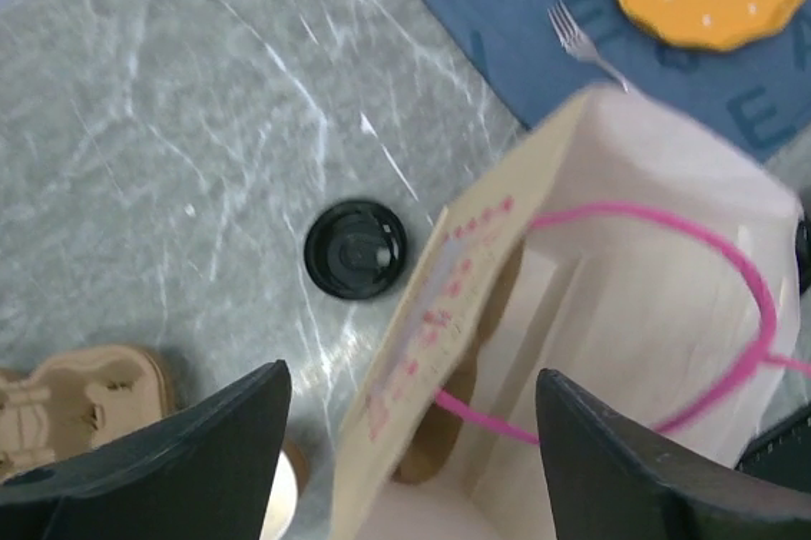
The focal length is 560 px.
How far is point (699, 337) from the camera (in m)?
0.280
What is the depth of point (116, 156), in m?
0.510
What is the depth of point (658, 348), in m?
0.304
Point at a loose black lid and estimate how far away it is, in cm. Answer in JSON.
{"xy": [354, 251], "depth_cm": 49.2}
